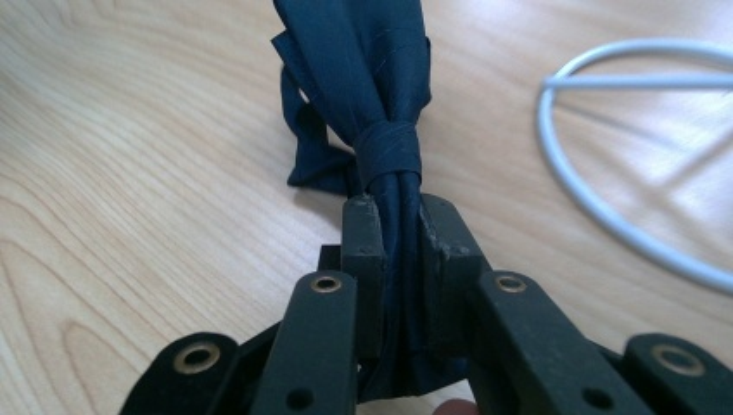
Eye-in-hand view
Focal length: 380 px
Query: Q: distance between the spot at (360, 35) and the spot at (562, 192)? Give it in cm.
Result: 9.2 centimetres
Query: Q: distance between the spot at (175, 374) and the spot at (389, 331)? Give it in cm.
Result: 4.9 centimetres
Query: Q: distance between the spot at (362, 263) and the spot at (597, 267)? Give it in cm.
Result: 9.0 centimetres
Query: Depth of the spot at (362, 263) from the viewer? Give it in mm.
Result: The spot at (362, 263) sits about 75 millimetres away.
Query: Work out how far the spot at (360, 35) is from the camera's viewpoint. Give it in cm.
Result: Its depth is about 11.8 centimetres.
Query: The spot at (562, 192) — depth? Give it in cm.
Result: About 13.9 centimetres from the camera.
